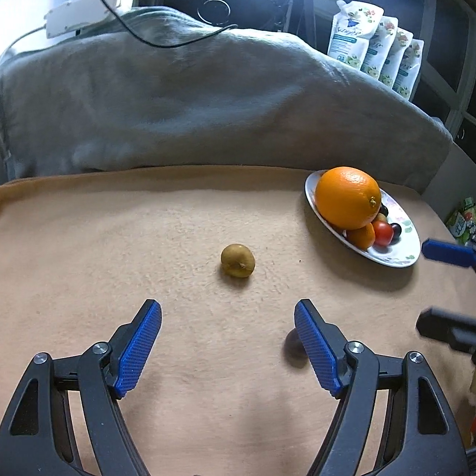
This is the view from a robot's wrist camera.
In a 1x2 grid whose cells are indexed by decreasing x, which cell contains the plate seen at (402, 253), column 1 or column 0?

column 0

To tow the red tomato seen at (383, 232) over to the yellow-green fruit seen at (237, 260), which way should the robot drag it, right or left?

left

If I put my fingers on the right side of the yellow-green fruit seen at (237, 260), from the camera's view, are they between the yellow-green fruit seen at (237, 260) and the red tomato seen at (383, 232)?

yes

